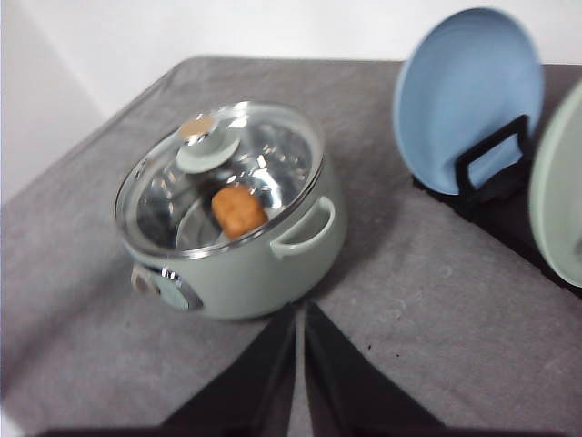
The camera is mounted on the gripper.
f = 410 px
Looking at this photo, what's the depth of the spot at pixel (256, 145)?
0.522 m
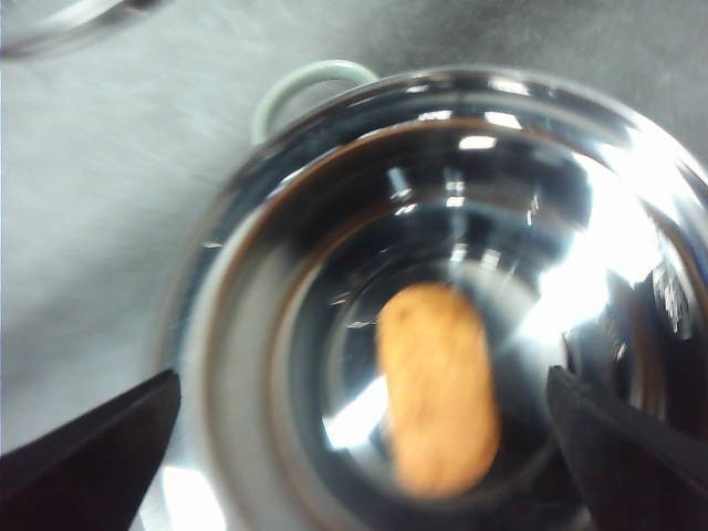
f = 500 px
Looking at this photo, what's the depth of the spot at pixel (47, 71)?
0.437 m
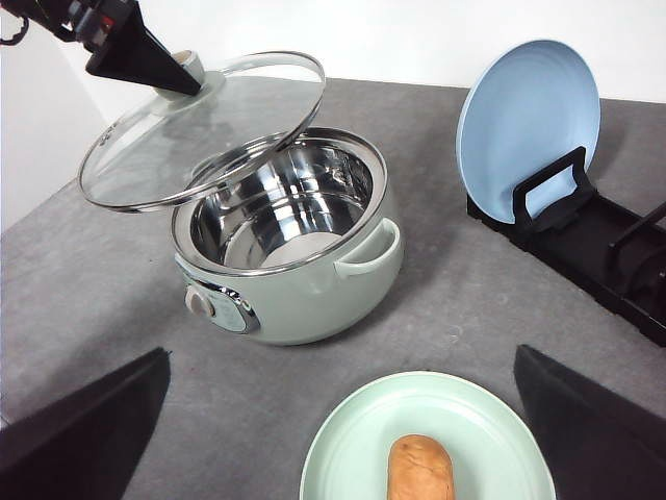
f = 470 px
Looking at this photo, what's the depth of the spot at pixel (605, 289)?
0.465 m
